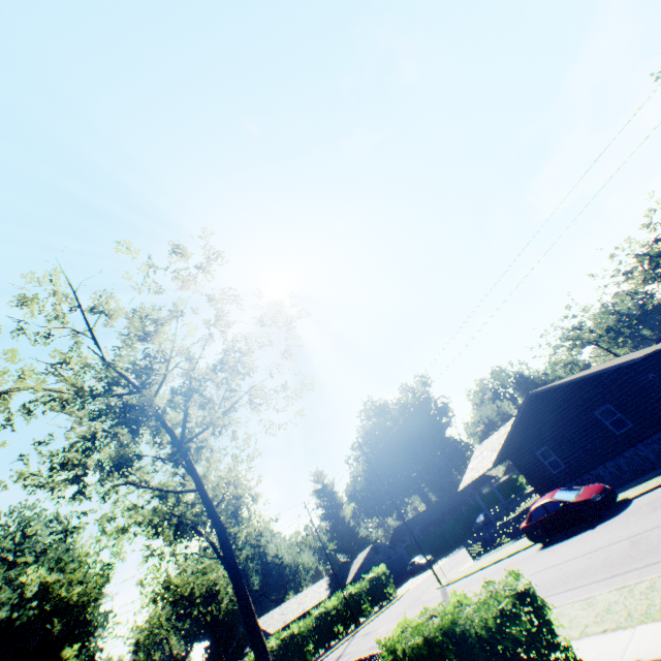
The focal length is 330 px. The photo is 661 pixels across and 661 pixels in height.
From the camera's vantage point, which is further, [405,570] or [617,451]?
[405,570]

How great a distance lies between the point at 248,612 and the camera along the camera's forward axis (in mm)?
15438

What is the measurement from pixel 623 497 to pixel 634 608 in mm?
11402

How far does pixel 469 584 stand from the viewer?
1933 cm

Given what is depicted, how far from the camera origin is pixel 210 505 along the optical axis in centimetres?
1762

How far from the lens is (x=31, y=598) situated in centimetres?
4247

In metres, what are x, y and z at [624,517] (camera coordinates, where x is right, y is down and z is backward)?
(11.68, 7.45, -13.14)

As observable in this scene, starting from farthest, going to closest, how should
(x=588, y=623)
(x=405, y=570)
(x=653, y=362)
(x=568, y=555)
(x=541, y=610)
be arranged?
(x=405, y=570)
(x=653, y=362)
(x=568, y=555)
(x=588, y=623)
(x=541, y=610)

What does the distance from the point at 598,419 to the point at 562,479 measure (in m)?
5.02

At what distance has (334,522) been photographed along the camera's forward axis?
2574 inches

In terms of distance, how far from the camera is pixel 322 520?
67125mm

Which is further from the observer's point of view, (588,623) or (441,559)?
(441,559)

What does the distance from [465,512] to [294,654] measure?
2850 centimetres

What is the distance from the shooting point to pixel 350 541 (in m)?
65.1

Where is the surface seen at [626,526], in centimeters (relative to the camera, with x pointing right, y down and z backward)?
(1088, 719, -1215)

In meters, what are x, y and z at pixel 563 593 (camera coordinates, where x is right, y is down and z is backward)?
(7.21, 8.13, -10.23)

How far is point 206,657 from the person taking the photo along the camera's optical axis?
6588cm

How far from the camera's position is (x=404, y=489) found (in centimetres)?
6619

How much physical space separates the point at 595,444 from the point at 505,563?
933 centimetres

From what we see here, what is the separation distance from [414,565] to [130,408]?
4269 cm

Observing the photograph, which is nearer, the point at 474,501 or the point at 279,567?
the point at 474,501

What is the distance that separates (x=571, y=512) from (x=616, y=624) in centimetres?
1076

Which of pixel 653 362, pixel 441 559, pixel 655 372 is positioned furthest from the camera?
pixel 441 559
